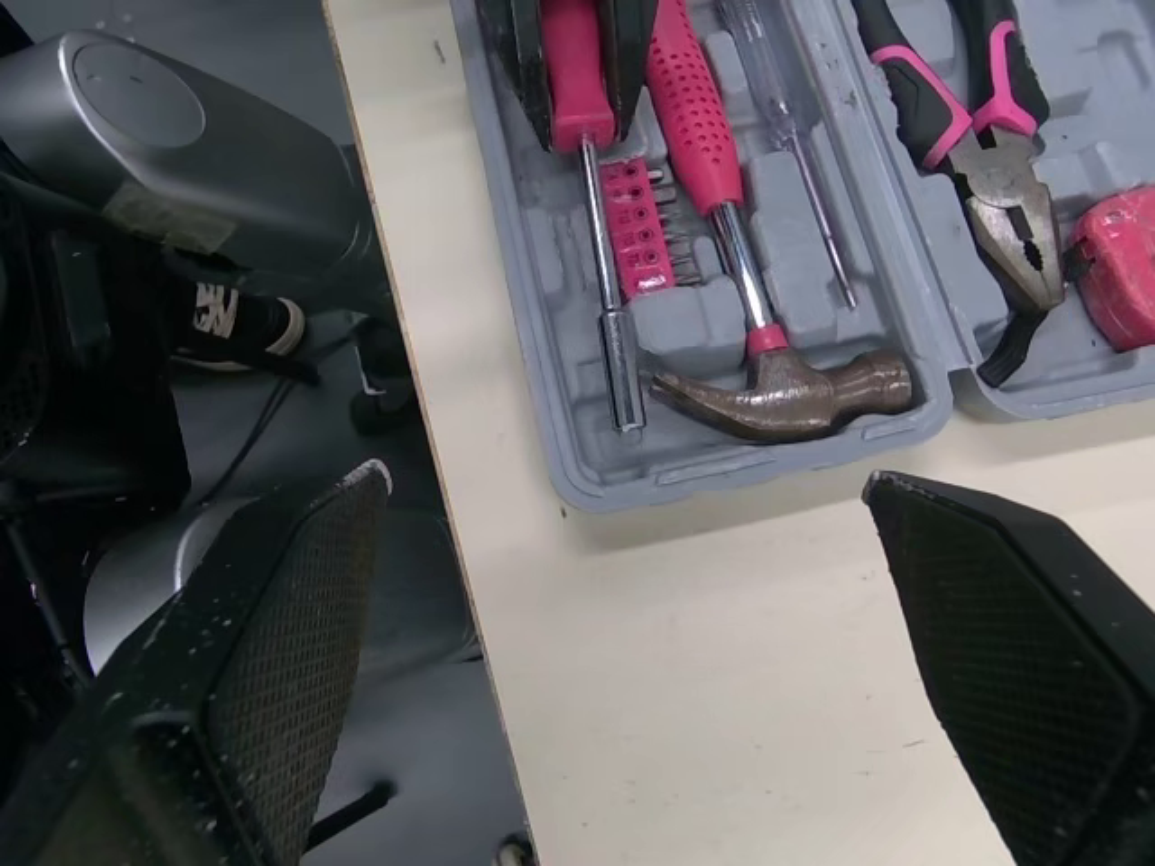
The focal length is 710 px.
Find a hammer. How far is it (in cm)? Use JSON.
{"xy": [791, 401], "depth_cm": 20.3}
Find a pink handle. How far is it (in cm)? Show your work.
Pixel: (688, 103)
Edges: (658, 115), (718, 95)
Size in pixels = √((718 - 658)² + (115 - 95)²) = 63 px
Real size ≈ 2.1 cm
Depth = focal length · real size / size in pixels = 710 · 2.1 / 63 = 23.7 cm
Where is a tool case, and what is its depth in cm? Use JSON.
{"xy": [932, 305], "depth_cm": 21.0}
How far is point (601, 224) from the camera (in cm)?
21.5
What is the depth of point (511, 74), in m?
0.206
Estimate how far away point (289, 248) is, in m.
0.387
